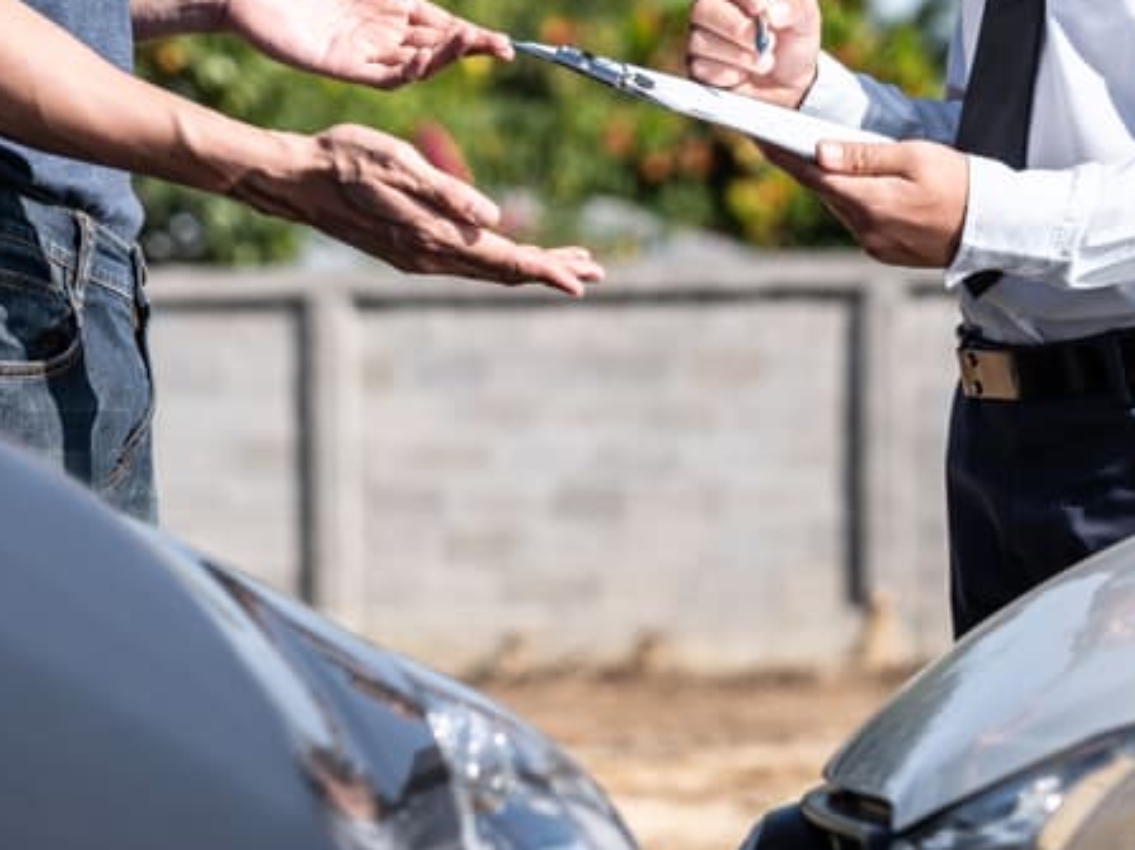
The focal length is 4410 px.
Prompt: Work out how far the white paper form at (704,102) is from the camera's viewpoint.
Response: Roughly 327 centimeters

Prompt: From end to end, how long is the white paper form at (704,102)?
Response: Roughly 28 centimeters

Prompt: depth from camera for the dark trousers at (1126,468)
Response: Roughly 352 centimeters

